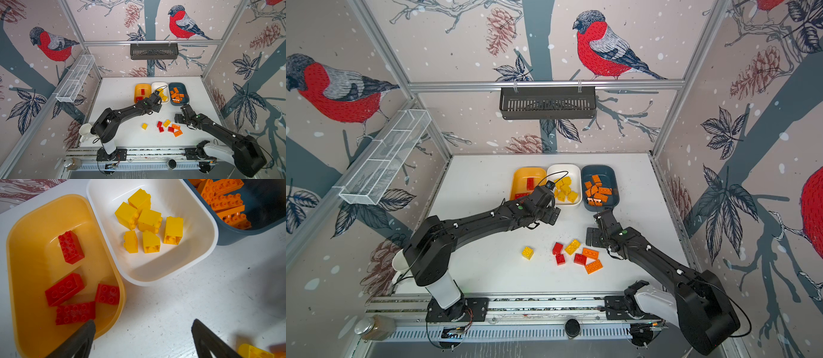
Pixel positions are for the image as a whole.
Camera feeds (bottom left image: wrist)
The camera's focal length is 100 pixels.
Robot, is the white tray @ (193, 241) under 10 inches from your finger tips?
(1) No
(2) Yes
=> (2) Yes
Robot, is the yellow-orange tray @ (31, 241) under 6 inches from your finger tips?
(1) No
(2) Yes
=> (1) No
